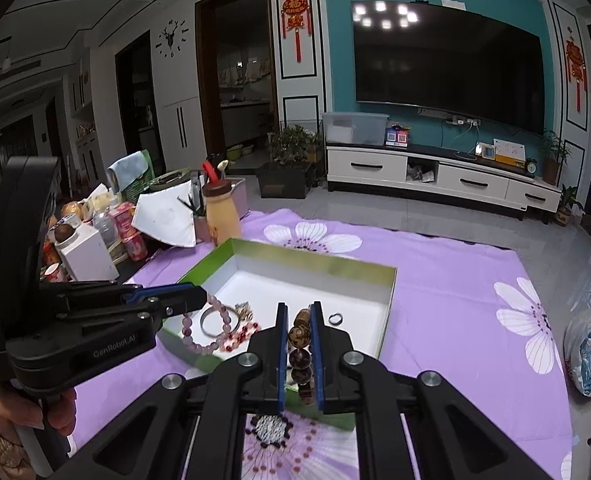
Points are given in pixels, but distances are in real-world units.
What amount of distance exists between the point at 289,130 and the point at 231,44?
9.609ft

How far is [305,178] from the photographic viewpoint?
1842 mm

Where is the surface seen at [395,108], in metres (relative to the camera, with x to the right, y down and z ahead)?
(0.802, -1.072, 1.731)

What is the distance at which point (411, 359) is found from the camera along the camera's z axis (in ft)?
0.893

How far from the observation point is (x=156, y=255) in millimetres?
523

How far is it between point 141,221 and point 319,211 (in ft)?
4.439

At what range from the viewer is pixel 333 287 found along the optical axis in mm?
383

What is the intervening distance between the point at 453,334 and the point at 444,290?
99 mm

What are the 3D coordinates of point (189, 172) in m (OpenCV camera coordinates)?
(-0.302, -0.193, 0.659)

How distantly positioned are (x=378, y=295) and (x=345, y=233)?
22.3 centimetres

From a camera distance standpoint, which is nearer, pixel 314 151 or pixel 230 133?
pixel 314 151

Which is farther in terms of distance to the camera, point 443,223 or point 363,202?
point 363,202

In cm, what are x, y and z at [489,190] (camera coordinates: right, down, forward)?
(144.5, -37.9, 145.1)

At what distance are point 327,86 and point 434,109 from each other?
35.13 inches

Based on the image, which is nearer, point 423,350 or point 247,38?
point 423,350

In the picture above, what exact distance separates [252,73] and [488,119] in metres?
3.581

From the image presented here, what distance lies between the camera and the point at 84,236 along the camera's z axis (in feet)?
1.293

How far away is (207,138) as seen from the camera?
8.352 ft

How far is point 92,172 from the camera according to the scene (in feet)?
9.626

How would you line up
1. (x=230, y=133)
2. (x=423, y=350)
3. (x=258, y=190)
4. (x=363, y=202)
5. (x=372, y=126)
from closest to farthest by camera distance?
(x=423, y=350)
(x=372, y=126)
(x=363, y=202)
(x=258, y=190)
(x=230, y=133)

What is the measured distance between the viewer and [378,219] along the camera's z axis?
1.570m

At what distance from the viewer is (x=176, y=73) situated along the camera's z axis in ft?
7.192

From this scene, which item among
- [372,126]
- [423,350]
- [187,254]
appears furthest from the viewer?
[372,126]
